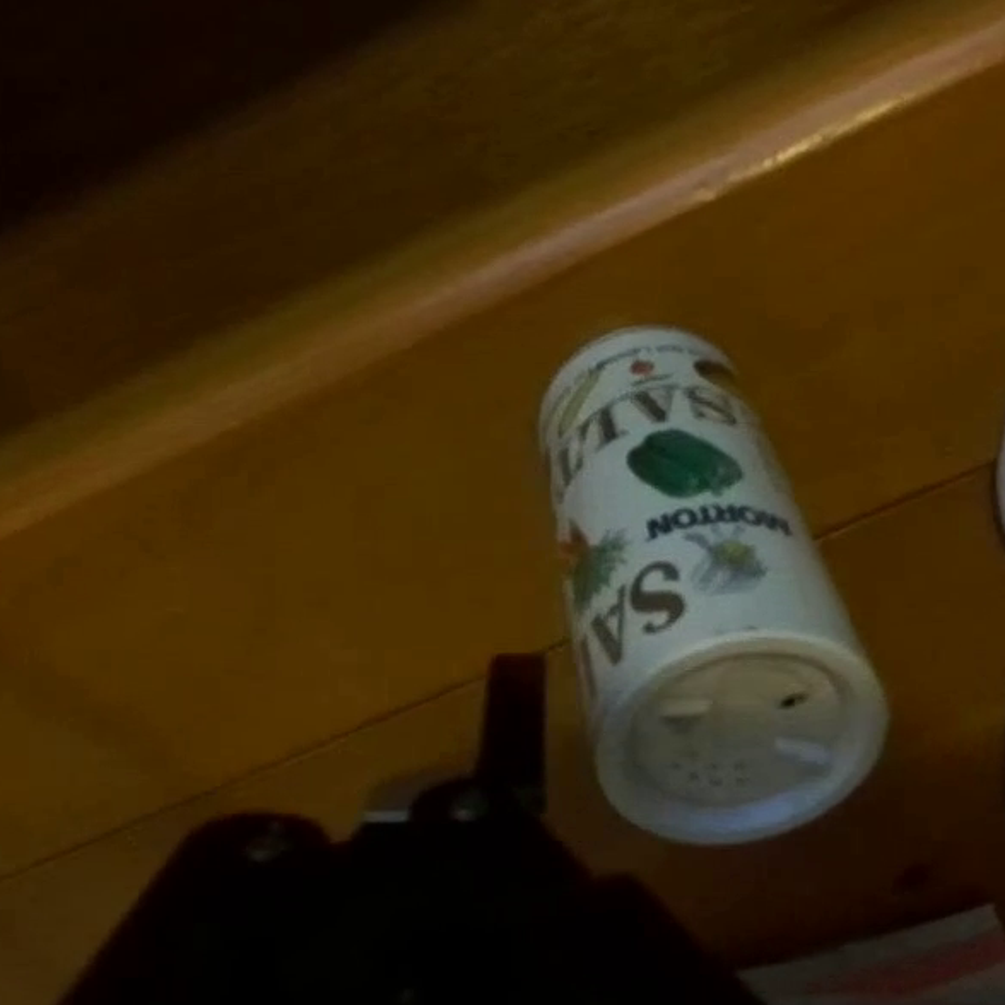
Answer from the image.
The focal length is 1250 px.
### Would the Morton salt shaker survive a crop that discards the right half of the image?
no

### If this picture were projected onto a translucent screen, which side would the Morton salt shaker be on for someone watching from behind it: left or right?
left

